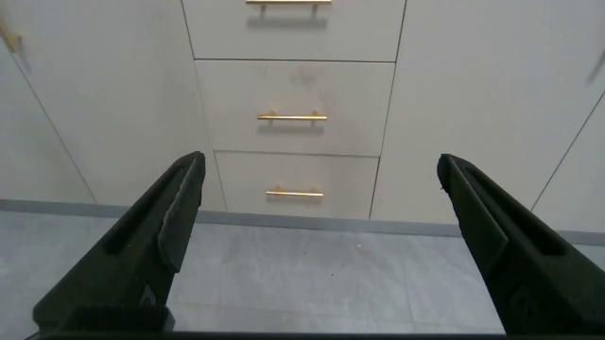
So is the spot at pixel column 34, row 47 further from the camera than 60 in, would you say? No.
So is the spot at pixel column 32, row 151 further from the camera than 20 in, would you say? Yes.
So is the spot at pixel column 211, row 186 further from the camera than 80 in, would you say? No.
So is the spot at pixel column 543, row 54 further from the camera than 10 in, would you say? Yes.
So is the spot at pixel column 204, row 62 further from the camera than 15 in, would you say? Yes.
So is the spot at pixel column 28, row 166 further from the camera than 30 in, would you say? Yes.
